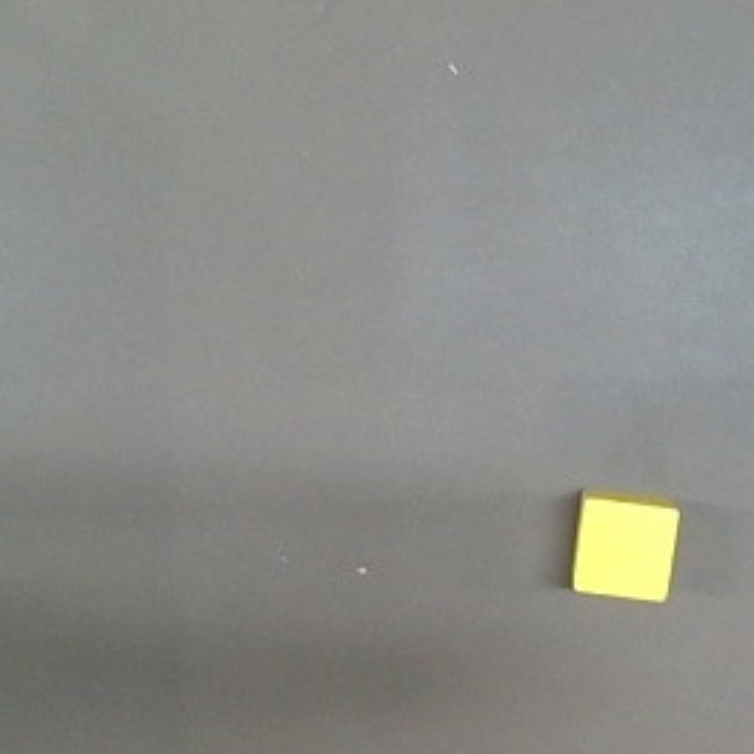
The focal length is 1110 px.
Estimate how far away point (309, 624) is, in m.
0.64
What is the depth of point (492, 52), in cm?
57.8
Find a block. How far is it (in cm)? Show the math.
Pixel: (629, 546)
Edge pixels: (571, 539), (679, 553)
Size in the image = √((679 - 571)² + (553 - 539)²) = 109 px
Physical size ≈ 5.6 cm
Depth = focal length × physical size / size in the image = 1110 × 5.6 / 109 = 57.0 cm
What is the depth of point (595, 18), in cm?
57.3
